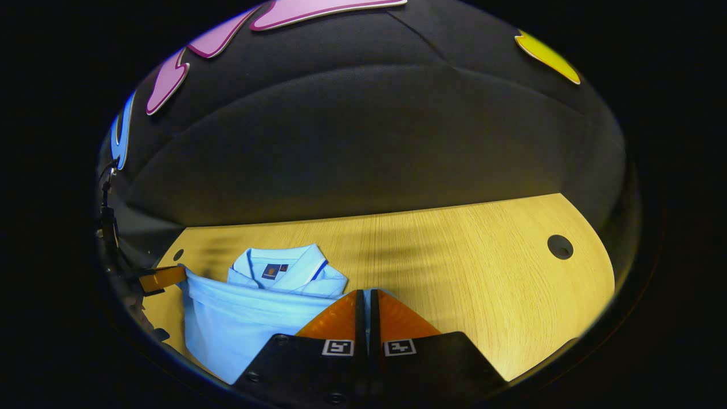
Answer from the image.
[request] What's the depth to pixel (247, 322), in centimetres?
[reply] 13.4
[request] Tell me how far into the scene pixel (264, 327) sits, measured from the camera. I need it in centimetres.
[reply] 13.1
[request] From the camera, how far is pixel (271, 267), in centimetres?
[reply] 24.1
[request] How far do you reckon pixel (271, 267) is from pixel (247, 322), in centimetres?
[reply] 11.6
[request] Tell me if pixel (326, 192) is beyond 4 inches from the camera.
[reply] yes
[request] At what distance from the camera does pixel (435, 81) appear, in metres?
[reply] 0.130
